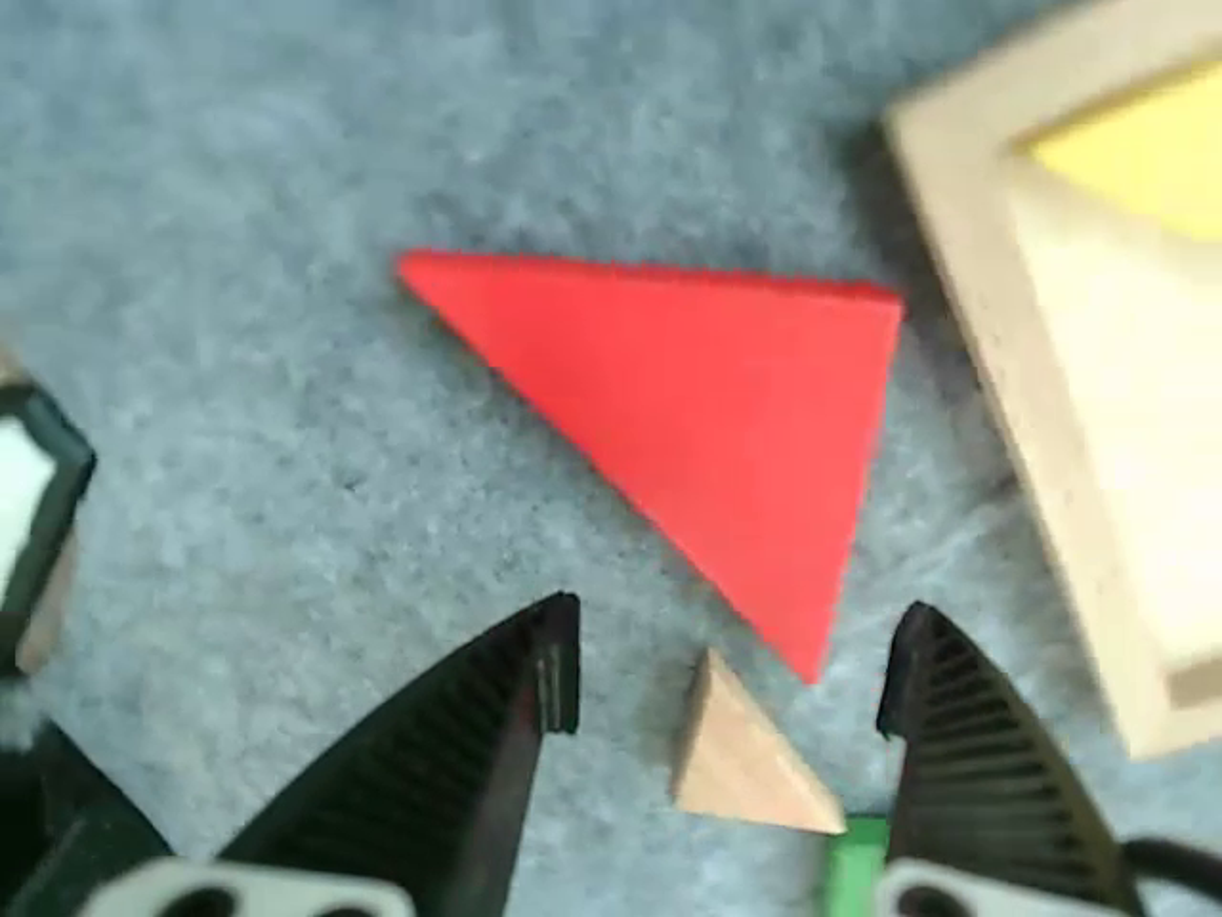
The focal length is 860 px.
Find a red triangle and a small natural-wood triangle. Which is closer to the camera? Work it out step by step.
Red triangle: at (707, 409), depth ≈ 11.9 cm
Small natural-wood triangle: at (749, 767), depth ≈ 15.6 cm
Comparison: 11.9 < 15.6
Answer: red triangle
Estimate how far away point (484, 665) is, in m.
0.105
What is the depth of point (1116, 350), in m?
0.123
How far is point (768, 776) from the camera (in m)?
0.157
